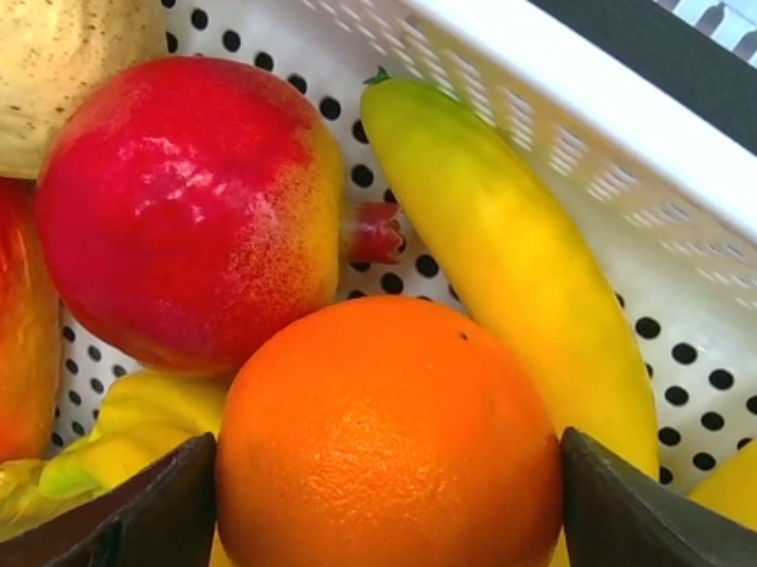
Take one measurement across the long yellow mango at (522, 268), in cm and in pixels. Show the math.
True size: about 11.5 cm
Edges: (399, 79), (655, 473)
Size in the image = sqrt((655 - 399)^2 + (473 - 79)^2) = 470 px
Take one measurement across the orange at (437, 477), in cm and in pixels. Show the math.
True size: about 6.5 cm
Edges: (216, 477), (561, 477)
Size in the image = 561 - 216 = 345 px
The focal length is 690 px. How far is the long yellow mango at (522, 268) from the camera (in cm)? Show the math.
Distance from the camera = focal length * true size / size in the image = 690 * 11.5 / 470 = 16.9 cm
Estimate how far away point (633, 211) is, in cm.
15.4
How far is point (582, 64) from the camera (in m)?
0.098
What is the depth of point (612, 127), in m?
0.099
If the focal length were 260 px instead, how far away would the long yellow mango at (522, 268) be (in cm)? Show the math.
Distance from the camera = focal length * true size / size in the image = 260 * 11.5 / 470 = 6.4 cm
